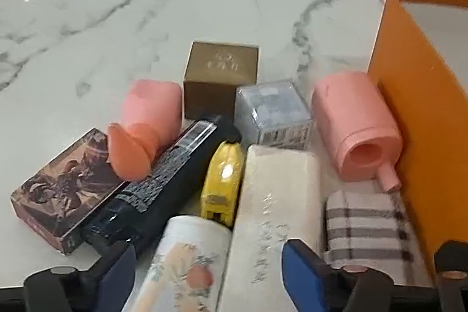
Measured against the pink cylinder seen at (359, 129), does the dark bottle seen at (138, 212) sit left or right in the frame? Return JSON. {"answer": "left"}
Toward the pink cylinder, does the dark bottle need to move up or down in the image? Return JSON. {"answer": "up"}
